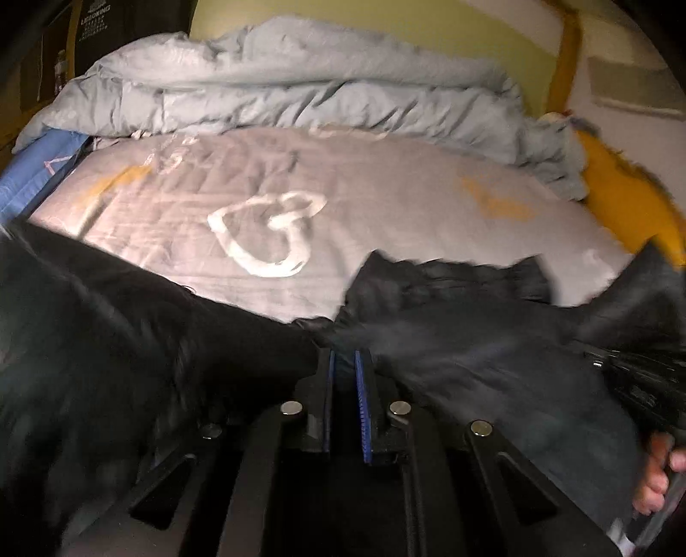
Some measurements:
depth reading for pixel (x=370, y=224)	24.8 centimetres
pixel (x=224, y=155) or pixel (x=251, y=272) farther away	pixel (x=224, y=155)
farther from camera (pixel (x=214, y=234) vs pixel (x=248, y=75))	pixel (x=248, y=75)
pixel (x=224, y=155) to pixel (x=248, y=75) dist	20.0 centimetres
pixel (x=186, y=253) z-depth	19.1 centimetres
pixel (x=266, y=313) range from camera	16.5 centimetres
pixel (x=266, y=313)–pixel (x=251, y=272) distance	4.1 centimetres
